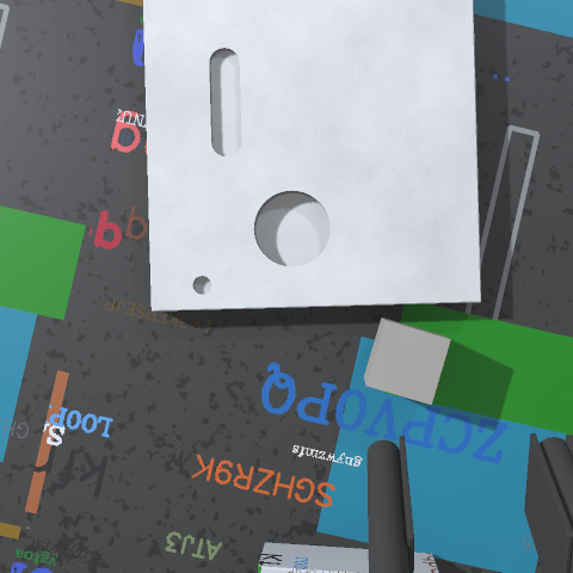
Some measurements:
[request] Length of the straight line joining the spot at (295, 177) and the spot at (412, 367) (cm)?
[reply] 9.7 centimeters
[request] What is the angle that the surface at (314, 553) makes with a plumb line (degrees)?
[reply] 0 deg
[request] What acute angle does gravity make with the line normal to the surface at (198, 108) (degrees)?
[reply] 0 deg
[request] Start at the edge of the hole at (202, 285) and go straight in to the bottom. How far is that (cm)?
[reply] 0.4 centimeters
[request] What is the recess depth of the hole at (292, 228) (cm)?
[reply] 0.9 centimeters
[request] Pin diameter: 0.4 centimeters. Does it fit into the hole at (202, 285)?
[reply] yes
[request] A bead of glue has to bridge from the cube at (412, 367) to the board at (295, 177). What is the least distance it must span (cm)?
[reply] 0.6 centimeters
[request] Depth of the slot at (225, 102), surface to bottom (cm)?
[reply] 0.4 centimeters
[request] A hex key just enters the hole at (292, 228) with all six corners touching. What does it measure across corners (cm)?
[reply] 3.4 centimeters
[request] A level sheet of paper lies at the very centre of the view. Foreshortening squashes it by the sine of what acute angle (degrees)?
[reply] 86 deg
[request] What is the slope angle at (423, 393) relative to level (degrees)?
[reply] 0 deg
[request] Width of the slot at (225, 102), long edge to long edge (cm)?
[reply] 1.3 centimeters
